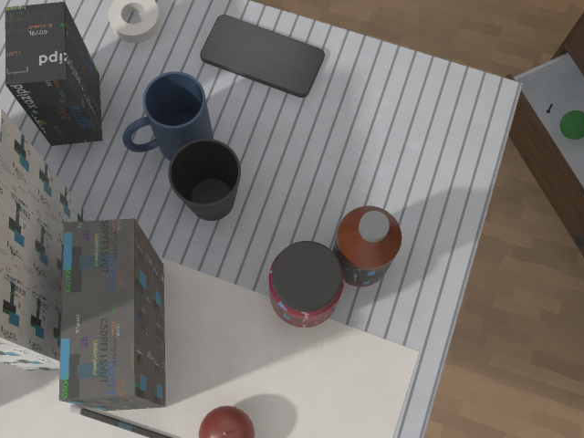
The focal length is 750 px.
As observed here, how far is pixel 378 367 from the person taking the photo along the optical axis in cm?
85.6

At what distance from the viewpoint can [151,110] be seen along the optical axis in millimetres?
866

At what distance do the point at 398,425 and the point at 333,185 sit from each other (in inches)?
11.54

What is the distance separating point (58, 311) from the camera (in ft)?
2.558

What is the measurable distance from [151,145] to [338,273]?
28.8cm

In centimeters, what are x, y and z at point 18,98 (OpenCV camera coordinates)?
(-29.6, -13.1, 80.3)

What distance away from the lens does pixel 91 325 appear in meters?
0.677

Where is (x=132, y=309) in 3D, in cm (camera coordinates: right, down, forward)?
(-14.6, 8.3, 68.1)

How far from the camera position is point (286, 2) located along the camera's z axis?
202.5 cm

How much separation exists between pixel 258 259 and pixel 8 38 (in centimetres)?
37.0

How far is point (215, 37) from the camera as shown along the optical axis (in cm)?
97.0

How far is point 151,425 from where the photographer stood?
83.2cm

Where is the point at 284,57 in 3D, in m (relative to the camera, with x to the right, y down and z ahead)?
(-0.010, -0.209, 0.964)

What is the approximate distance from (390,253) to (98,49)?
47.7cm

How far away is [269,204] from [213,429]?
0.277 m

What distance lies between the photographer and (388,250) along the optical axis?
78.5 centimetres

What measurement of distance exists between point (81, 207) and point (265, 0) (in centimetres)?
128.7

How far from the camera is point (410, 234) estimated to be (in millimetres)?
904
